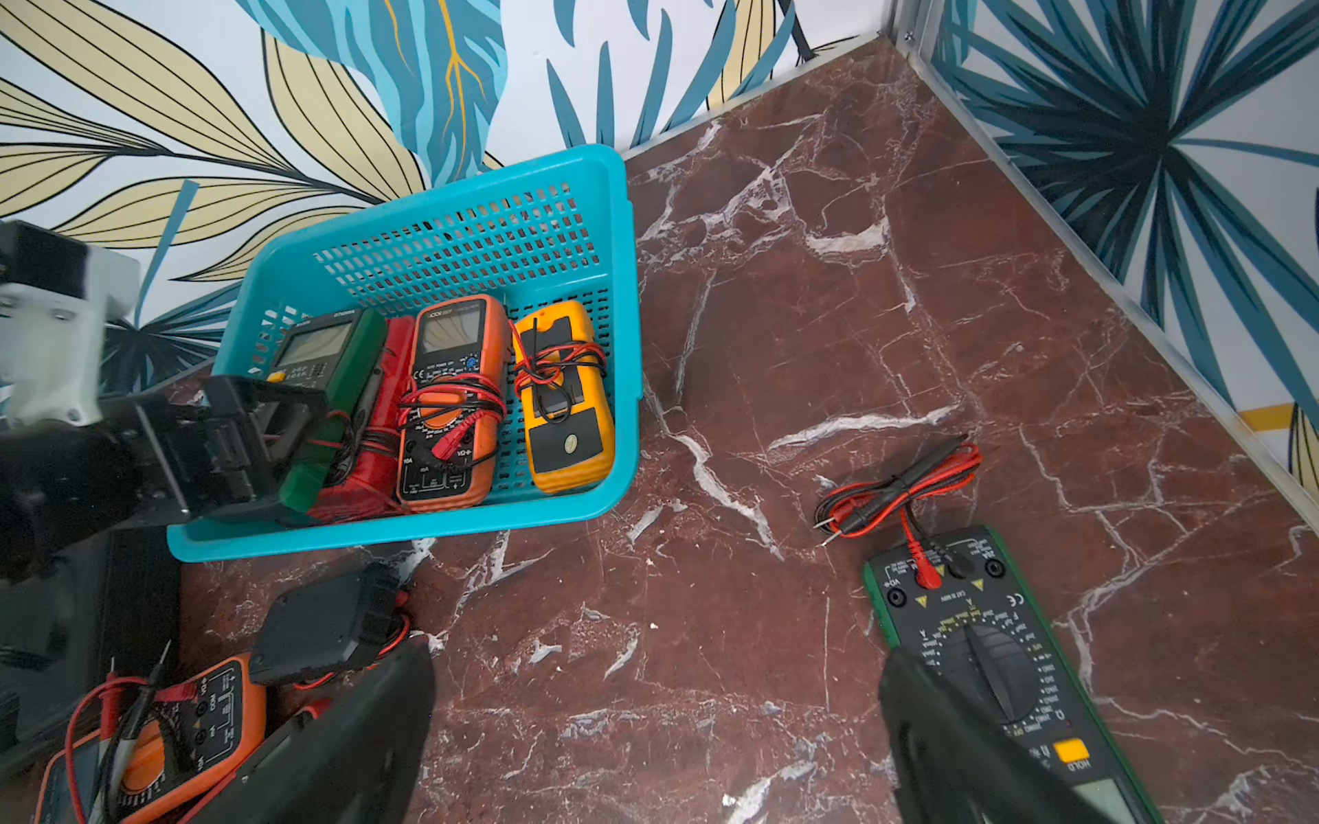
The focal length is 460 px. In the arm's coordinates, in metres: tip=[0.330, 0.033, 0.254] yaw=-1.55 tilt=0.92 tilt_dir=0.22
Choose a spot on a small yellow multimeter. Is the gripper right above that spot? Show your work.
Small yellow multimeter: at (556, 350)
Where the gripper would land: (744, 647)
Gap right in the image: about -0.128 m
Gap up in the image: about 0.199 m
Image right, in the arm's axes = (cos(yaw), sin(yaw)) = (cos(-1.55), sin(-1.55)) = (0.021, -1.000)
Image up, in the arm's axes = (-sin(yaw), cos(yaw)) = (1.000, 0.021)
Move = gap right * image right + gap up * image up = -0.128 * (0.021, -1.000) + 0.199 * (1.000, 0.021) = (0.196, 0.132) m
Target = tip + move = (0.330, 0.033) + (0.196, 0.132) = (0.526, 0.165) m
Distance to move = sqrt(0.196^2 + 0.132^2) = 0.236 m
Lined up (within 0.02 m)? 0.236 >= 0.02, so no
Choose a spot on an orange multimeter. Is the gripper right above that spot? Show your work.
Orange multimeter: at (451, 410)
Where the gripper would land: (744, 647)
Gap right in the image: about -0.214 m
Gap up in the image: about 0.157 m
Image right, in the arm's axes = (cos(yaw), sin(yaw)) = (cos(-1.55), sin(-1.55)) = (0.021, -1.000)
Image up, in the arm's axes = (-sin(yaw), cos(yaw)) = (1.000, 0.021)
Move = gap right * image right + gap up * image up = -0.214 * (0.021, -1.000) + 0.157 * (1.000, 0.021) = (0.153, 0.217) m
Target = tip + move = (0.330, 0.033) + (0.153, 0.217) = (0.483, 0.250) m
Distance to move = sqrt(0.153^2 + 0.217^2) = 0.266 m
Lined up (within 0.02 m)? 0.266 >= 0.02, so no
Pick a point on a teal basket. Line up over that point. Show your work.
Teal basket: at (524, 233)
Where the gripper would land: (744, 647)
Gap right in the image: about -0.162 m
Gap up in the image: about 0.305 m
Image right, in the arm's axes = (cos(yaw), sin(yaw)) = (cos(-1.55), sin(-1.55)) = (0.021, -1.000)
Image up, in the arm's axes = (-sin(yaw), cos(yaw)) = (1.000, 0.021)
Move = gap right * image right + gap up * image up = -0.162 * (0.021, -1.000) + 0.305 * (1.000, 0.021) = (0.302, 0.168) m
Target = tip + move = (0.330, 0.033) + (0.302, 0.168) = (0.632, 0.201) m
Distance to move = sqrt(0.302^2 + 0.168^2) = 0.346 m
Already lined up (within 0.02 m)? 0.346 >= 0.02, so no
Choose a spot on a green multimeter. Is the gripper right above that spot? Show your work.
Green multimeter: at (327, 356)
Where the gripper would land: (744, 647)
Gap right in the image: about -0.304 m
Gap up in the image: about 0.192 m
Image right, in the arm's axes = (cos(yaw), sin(yaw)) = (cos(-1.55), sin(-1.55)) = (0.021, -1.000)
Image up, in the arm's axes = (-sin(yaw), cos(yaw)) = (1.000, 0.021)
Move = gap right * image right + gap up * image up = -0.304 * (0.021, -1.000) + 0.192 * (1.000, 0.021) = (0.186, 0.308) m
Target = tip + move = (0.330, 0.033) + (0.186, 0.308) = (0.516, 0.341) m
Distance to move = sqrt(0.186^2 + 0.308^2) = 0.360 m
Lined up (within 0.02 m)? 0.360 >= 0.02, so no
